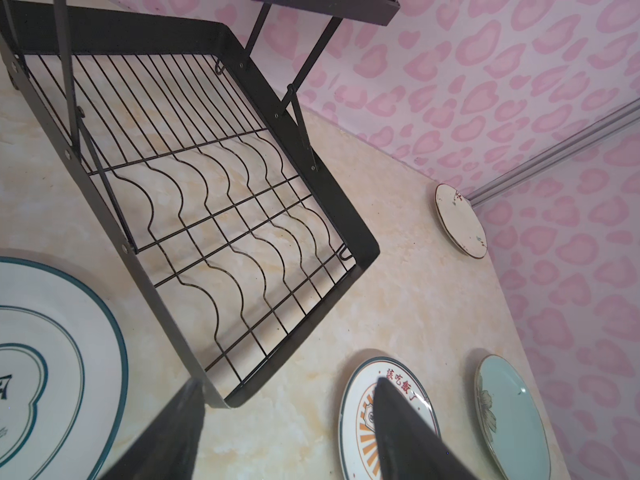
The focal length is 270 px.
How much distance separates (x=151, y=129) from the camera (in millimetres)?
308

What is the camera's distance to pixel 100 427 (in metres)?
0.188

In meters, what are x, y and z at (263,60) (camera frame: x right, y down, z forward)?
(-0.111, -0.322, 0.503)

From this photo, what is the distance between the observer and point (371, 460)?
33.3cm

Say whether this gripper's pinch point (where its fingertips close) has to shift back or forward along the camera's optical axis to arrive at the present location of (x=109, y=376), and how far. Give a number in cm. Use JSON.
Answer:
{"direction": "forward", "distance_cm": 10.8}

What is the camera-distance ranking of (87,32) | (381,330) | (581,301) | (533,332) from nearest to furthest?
(87,32)
(381,330)
(581,301)
(533,332)

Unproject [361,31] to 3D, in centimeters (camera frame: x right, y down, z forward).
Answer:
(7.0, -34.8, 49.0)

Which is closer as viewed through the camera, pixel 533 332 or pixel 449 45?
pixel 449 45

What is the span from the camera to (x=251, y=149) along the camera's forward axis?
1.278 feet

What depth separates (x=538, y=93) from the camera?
637mm

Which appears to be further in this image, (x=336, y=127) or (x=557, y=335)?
(x=557, y=335)

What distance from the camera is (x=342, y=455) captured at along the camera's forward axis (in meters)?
0.301

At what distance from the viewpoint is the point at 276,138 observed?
1.405 feet

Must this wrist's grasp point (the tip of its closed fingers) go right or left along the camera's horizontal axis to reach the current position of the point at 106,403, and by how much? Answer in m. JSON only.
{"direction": "left", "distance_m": 0.159}

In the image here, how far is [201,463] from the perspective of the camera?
0.231 meters

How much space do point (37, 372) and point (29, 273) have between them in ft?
0.244

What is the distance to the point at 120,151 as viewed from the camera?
26.9 centimetres

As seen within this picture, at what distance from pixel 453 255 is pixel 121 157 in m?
0.683

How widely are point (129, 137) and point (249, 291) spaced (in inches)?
8.59

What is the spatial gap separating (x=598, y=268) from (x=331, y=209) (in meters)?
0.663

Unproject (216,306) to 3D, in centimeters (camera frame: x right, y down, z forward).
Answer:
(-10.9, 6.4, 26.7)

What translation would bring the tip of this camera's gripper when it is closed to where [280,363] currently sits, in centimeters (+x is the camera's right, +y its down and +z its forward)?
(-2.6, 5.8, 15.7)

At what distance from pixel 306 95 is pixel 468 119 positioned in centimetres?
38.5

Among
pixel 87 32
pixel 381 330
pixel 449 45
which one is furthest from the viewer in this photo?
pixel 449 45

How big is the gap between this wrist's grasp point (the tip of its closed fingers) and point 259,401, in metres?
0.227

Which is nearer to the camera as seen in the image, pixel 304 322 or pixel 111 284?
pixel 111 284

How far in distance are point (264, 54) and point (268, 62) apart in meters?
0.015
